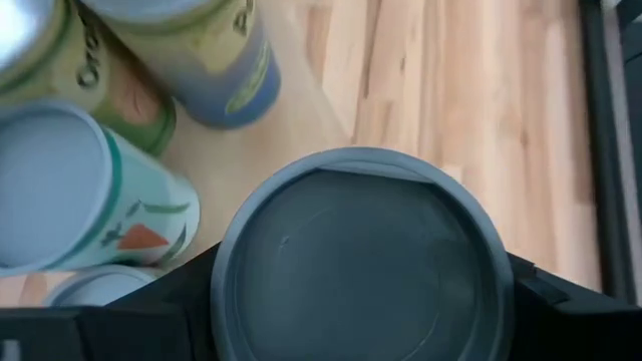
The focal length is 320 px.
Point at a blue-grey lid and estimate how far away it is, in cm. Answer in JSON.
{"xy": [362, 275], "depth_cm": 8.0}
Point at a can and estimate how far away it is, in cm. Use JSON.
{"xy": [61, 64], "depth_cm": 12.2}
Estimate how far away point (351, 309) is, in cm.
8.0
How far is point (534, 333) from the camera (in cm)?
6.3
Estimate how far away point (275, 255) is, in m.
0.080
